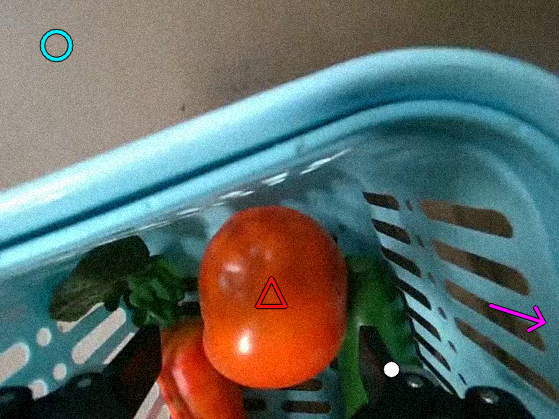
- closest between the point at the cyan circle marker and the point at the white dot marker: the point at the white dot marker
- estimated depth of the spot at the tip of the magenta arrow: 8.7 cm
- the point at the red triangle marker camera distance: 13.7 cm
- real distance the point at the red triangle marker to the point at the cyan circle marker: 19.1 cm
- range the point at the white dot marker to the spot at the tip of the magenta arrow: 4.4 cm
